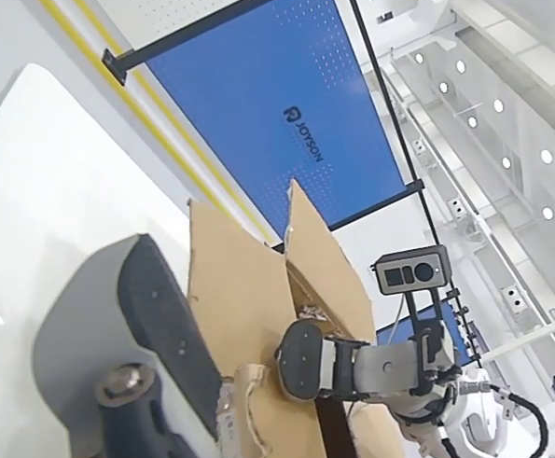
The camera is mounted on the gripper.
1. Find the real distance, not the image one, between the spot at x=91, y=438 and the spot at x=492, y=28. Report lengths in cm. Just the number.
808.8
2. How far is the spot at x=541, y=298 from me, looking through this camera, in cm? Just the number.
596.3
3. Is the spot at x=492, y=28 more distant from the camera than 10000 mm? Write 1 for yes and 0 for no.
0
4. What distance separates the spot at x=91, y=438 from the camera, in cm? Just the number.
8.6
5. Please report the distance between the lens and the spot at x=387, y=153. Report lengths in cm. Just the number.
266.5
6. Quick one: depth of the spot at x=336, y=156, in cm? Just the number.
268.4
